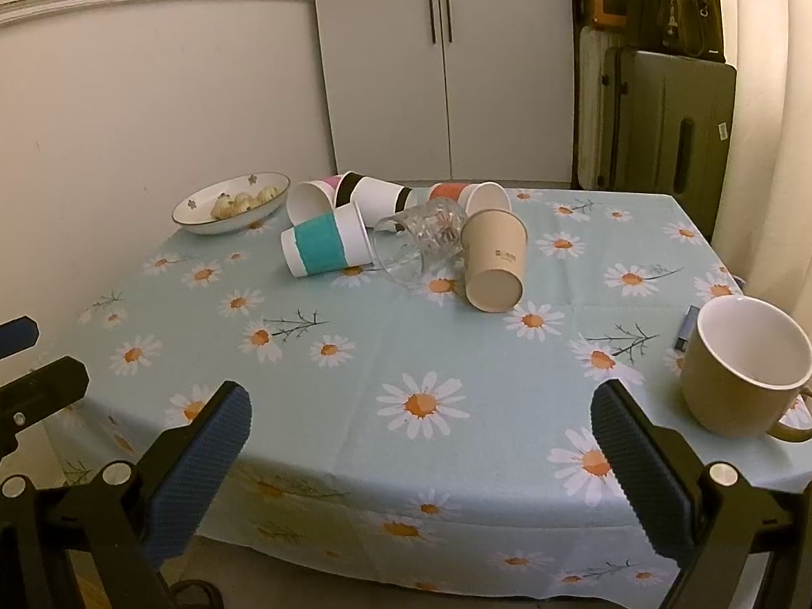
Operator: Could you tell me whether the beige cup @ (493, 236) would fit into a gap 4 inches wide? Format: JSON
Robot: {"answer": true}
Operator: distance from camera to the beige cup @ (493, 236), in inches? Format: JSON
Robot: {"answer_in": 15.2}
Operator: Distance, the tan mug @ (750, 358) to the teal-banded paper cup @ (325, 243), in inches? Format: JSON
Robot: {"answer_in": 16.1}
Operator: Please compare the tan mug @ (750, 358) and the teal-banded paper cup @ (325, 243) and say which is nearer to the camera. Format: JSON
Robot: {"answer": "tan mug"}
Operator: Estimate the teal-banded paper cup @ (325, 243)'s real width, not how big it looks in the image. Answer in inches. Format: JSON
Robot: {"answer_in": 2.4}
